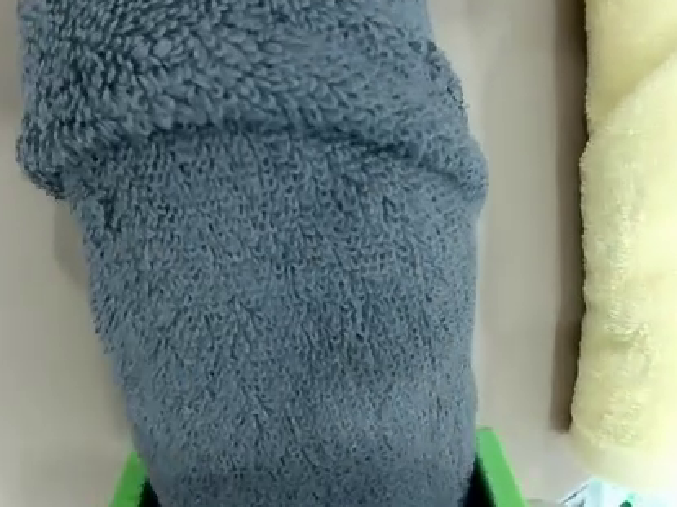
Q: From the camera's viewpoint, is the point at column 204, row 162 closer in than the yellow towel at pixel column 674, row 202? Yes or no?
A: yes
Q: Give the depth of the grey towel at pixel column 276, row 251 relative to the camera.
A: About 8.3 centimeters.
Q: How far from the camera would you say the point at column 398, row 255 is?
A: Maybe 8.9 centimeters.
